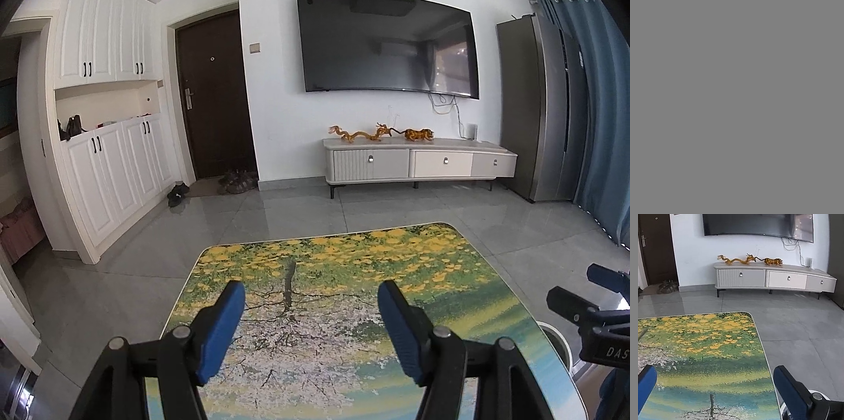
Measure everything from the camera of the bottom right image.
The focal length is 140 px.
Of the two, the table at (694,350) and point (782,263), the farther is point (782,263).
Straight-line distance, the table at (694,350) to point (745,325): 18.2cm.
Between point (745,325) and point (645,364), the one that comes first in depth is point (645,364).
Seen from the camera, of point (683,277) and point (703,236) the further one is point (683,277).
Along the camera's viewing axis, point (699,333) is 40.8cm out.
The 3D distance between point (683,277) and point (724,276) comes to 71.9cm.
